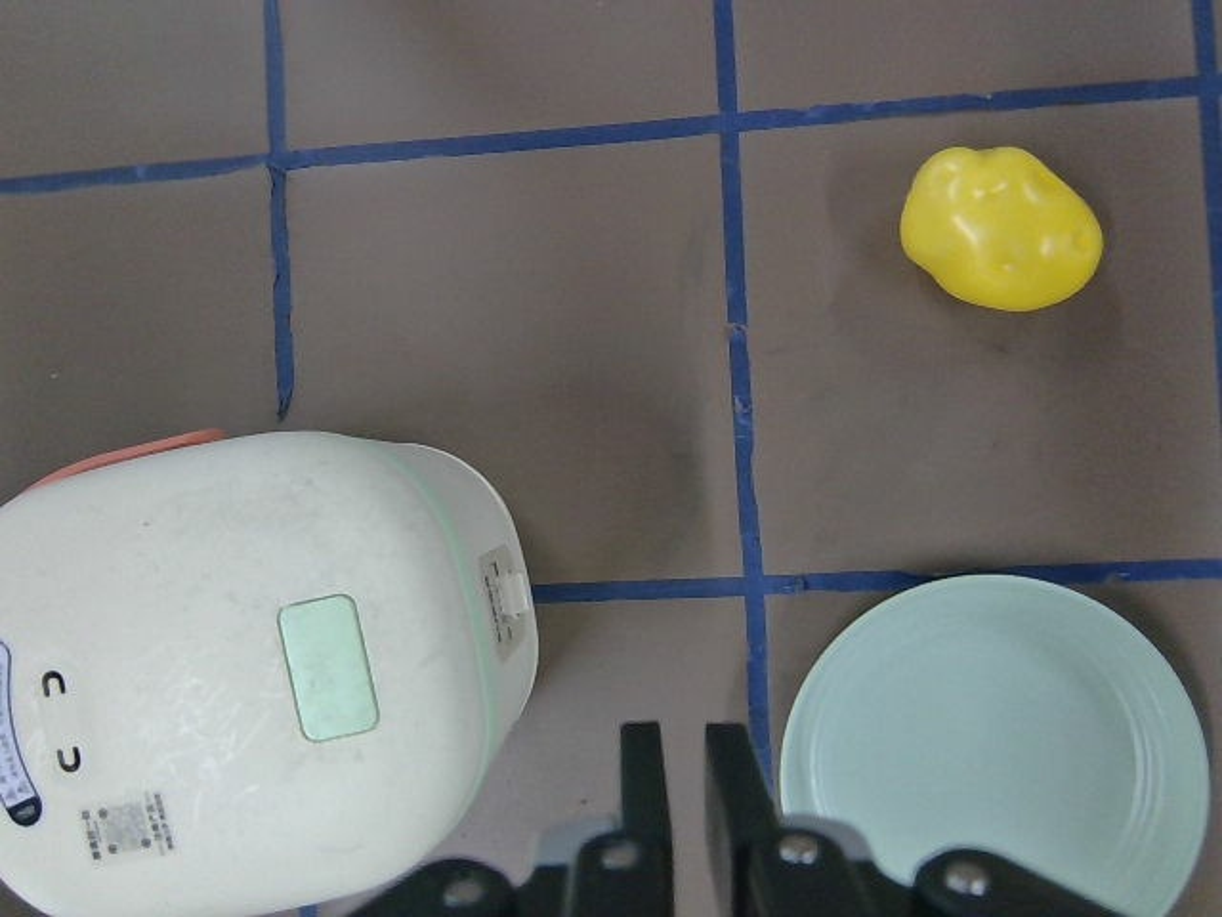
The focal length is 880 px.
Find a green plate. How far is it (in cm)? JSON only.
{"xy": [995, 715], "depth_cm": 44.1}
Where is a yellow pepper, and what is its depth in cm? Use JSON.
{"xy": [1003, 234], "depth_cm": 40.1}
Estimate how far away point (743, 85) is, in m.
0.46
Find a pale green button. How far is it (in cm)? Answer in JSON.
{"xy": [319, 629], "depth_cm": 28.3}
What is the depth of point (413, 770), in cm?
28.7
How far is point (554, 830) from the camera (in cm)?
46.6
